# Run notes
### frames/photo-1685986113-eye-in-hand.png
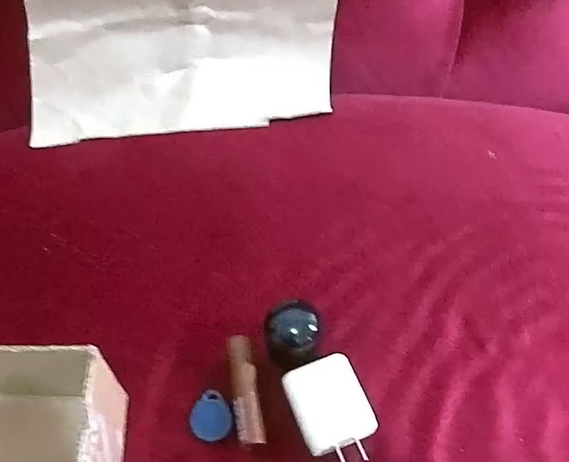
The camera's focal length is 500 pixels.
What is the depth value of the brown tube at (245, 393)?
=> approximately 0.299 meters
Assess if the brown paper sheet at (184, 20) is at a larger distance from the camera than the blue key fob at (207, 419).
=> yes
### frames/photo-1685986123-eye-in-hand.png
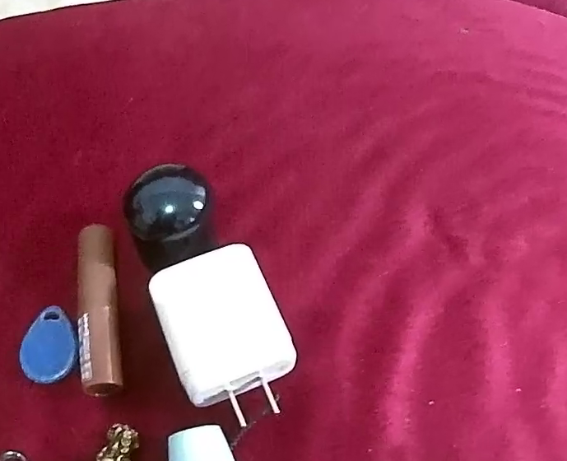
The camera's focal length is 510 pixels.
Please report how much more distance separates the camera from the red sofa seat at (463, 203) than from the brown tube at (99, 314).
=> approximately 0.066 meters
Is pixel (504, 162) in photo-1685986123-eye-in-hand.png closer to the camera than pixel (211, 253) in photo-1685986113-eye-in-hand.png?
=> yes
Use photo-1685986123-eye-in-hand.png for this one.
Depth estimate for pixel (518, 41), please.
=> approximately 0.374 meters
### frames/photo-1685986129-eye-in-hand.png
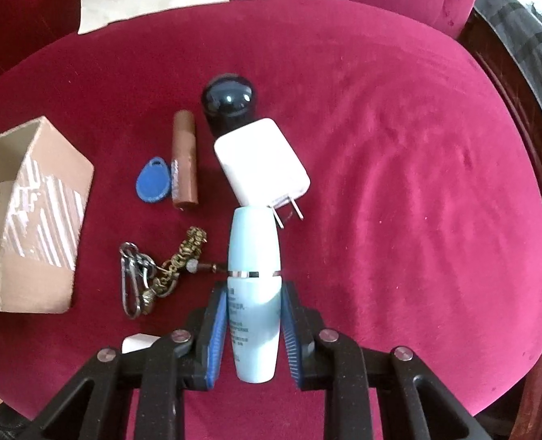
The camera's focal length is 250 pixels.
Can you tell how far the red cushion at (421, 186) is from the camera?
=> approximately 0.181 meters
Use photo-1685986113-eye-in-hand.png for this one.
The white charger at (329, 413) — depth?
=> approximately 0.280 meters
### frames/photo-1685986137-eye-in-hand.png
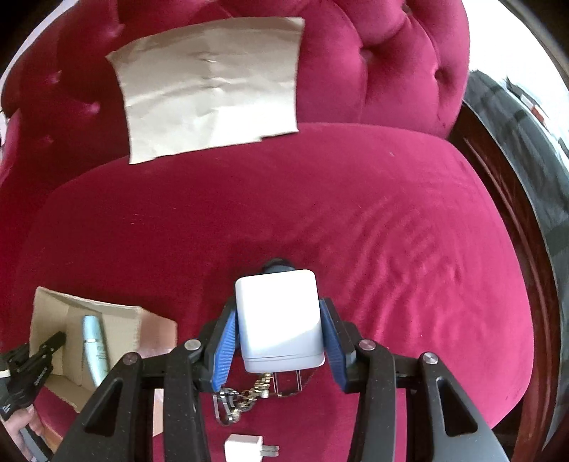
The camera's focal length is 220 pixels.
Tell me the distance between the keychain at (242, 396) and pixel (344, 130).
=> approximately 0.417 meters
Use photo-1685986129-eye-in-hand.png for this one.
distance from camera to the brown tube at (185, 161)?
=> approximately 0.155 meters
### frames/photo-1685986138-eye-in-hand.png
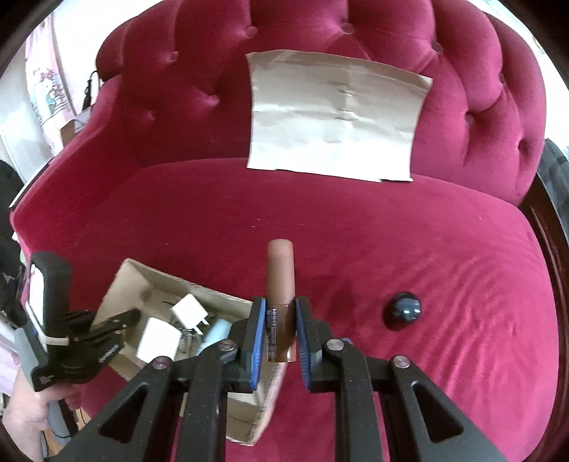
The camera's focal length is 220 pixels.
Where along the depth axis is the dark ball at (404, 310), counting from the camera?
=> approximately 0.188 meters
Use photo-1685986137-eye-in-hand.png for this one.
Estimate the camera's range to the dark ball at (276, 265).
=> approximately 0.192 meters
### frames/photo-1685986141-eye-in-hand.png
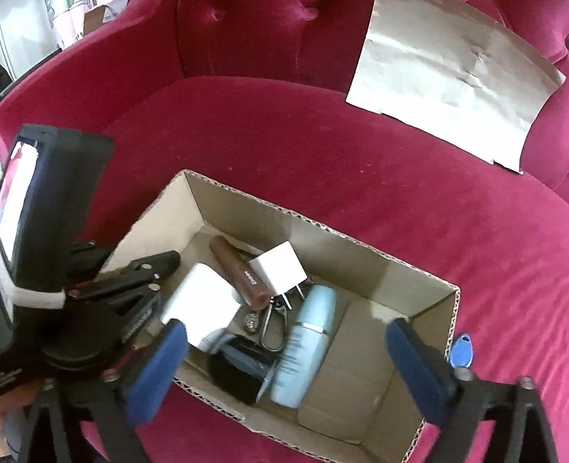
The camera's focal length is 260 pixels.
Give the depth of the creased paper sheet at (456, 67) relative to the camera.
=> approximately 0.258 meters
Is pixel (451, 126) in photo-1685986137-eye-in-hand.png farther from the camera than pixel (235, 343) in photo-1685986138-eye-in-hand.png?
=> yes
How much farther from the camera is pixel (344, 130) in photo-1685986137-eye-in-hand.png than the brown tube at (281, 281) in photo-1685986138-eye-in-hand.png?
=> 0.217 meters
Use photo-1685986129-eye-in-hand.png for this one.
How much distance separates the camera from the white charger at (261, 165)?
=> approximately 0.144 meters
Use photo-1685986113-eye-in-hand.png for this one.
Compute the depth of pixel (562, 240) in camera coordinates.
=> approximately 0.396 meters
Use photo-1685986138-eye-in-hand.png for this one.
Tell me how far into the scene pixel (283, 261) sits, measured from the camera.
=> approximately 0.129 meters
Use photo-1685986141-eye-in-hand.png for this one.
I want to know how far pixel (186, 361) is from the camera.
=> approximately 0.166 meters
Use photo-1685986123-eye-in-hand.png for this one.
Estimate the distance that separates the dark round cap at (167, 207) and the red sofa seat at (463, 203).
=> approximately 0.154 meters
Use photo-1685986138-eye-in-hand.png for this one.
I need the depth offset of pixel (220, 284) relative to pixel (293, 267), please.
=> approximately 0.133 meters
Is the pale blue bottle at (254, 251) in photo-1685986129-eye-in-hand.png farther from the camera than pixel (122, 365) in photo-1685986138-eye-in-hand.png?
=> no
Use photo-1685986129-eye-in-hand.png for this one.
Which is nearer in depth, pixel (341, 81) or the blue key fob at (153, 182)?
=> the blue key fob at (153, 182)
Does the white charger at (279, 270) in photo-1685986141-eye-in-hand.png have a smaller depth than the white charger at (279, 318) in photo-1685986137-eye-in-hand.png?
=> no
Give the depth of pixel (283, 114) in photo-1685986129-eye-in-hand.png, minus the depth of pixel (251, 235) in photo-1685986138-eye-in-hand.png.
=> -0.119 meters
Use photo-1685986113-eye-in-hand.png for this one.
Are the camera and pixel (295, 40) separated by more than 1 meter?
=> no
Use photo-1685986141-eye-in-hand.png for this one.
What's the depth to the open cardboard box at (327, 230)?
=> approximately 0.151 meters
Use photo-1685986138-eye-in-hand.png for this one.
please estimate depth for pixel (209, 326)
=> approximately 0.227 meters
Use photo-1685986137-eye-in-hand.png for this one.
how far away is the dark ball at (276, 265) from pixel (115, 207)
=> approximately 0.288 meters
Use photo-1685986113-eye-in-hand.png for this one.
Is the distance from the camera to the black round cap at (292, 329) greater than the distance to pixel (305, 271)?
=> no
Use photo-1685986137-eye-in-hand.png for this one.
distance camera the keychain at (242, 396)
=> approximately 0.171 meters
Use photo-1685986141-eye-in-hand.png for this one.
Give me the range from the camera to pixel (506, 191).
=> approximately 0.252 meters
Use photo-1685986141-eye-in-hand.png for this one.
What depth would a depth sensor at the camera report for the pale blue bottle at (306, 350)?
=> approximately 0.152 meters
